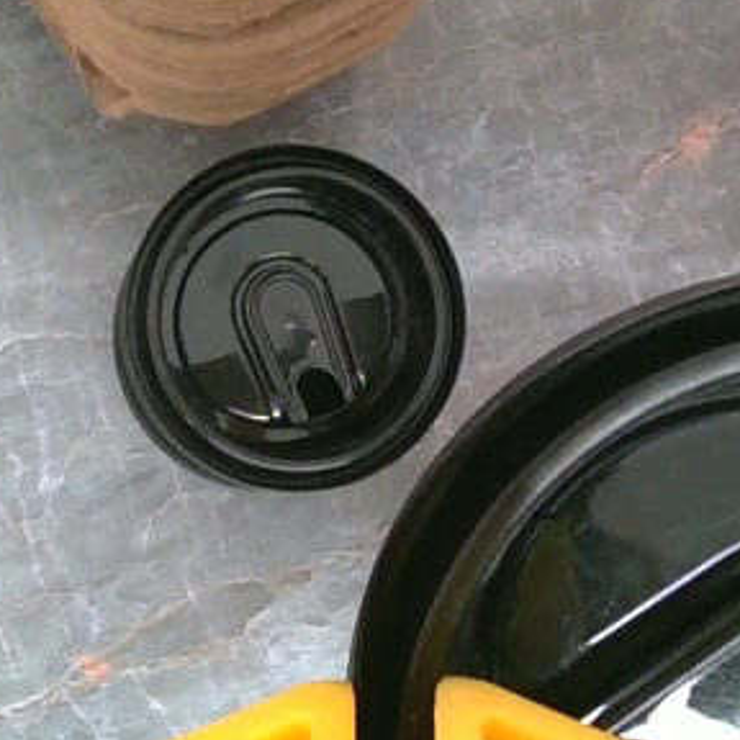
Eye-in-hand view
The lid seen at (294,317) measures 9.2 cm across.
The distance between the lens and the lid seen at (294,317) is 27.6 cm.
